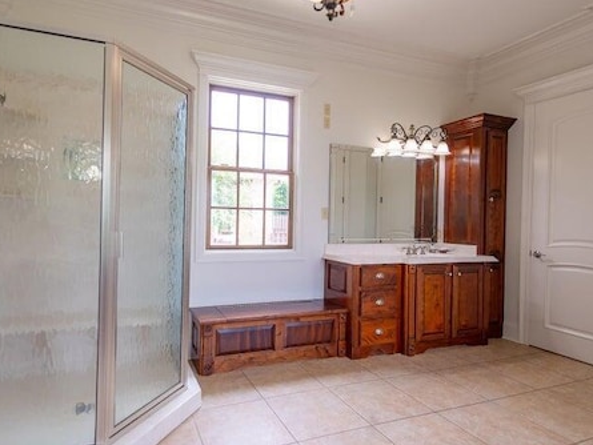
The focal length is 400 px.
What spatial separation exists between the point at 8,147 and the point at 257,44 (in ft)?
7.58

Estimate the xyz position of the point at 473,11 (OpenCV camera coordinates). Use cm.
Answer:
(144, -172, 326)

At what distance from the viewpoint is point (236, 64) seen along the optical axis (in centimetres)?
330

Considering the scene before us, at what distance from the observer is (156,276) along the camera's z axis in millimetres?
2249

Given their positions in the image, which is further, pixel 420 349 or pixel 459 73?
pixel 459 73

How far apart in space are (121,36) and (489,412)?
3623 mm

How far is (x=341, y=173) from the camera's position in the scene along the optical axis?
149 inches

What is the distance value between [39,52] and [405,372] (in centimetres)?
303

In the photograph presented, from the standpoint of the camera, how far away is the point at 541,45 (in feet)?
12.1

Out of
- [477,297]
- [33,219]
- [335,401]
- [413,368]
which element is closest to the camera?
[33,219]

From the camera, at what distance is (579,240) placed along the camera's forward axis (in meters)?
3.42

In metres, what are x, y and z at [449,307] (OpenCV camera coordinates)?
(1.36, 0.75, 3.61)

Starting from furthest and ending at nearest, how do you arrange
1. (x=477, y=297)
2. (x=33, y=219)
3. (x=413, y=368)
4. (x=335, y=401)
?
(x=477, y=297), (x=413, y=368), (x=335, y=401), (x=33, y=219)

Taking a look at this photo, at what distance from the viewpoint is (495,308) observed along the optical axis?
4.01 metres

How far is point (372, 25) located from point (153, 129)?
2313mm

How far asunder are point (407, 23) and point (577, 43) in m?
1.47

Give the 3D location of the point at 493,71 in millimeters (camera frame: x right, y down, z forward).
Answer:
(2044, -1574, 4186)

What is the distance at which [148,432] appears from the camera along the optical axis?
194 cm

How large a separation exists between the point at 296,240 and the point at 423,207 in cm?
147

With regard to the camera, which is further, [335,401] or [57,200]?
[335,401]

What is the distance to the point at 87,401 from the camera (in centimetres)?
180

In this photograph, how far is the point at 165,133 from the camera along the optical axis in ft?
7.47

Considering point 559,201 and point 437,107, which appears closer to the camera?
point 559,201
